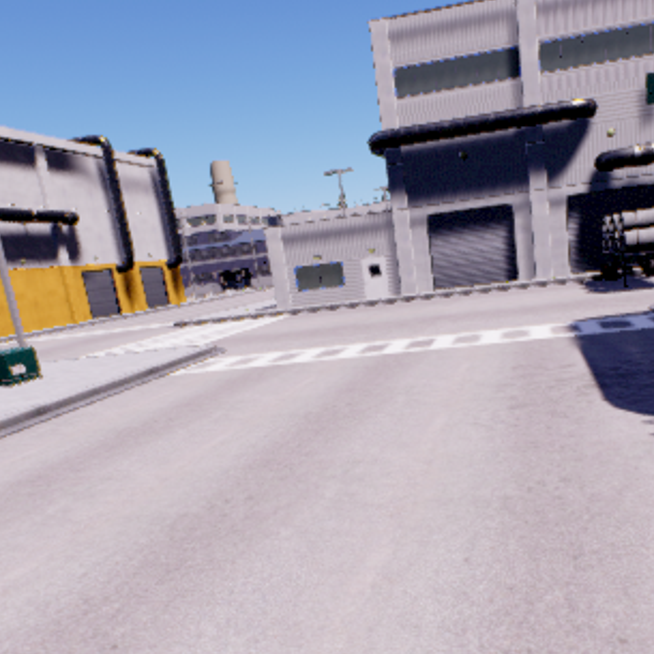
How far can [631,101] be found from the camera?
1485 inches

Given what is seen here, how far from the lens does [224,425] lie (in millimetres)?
12787

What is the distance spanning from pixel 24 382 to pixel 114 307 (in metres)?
51.7

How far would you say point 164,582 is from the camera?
6228 mm

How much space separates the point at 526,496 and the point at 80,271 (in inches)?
2579

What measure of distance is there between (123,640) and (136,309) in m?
71.4

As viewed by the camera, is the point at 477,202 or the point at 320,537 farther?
the point at 477,202

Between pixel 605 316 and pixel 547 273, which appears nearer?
pixel 605 316

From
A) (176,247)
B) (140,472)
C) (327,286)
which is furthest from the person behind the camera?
(176,247)

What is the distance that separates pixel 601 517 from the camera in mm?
6057

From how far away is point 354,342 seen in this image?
23.2 metres

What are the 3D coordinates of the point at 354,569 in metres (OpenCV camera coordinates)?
(0.26, 2.15, 5.83)

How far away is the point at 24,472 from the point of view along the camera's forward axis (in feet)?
37.3

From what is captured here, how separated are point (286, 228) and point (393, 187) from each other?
23.2 ft

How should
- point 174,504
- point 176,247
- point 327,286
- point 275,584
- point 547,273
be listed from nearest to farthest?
point 275,584 < point 174,504 < point 547,273 < point 327,286 < point 176,247

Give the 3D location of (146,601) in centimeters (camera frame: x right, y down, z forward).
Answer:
(-155, 241, 588)

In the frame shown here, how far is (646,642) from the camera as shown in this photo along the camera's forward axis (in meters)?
4.02

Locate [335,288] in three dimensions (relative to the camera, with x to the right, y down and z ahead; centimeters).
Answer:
(75, -213, 4347)

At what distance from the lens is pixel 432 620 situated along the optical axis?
474cm

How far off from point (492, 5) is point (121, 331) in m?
29.8

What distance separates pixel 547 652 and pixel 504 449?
4.72 m

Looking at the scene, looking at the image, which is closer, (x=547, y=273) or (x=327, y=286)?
(x=547, y=273)

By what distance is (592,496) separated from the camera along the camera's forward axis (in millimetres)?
6614
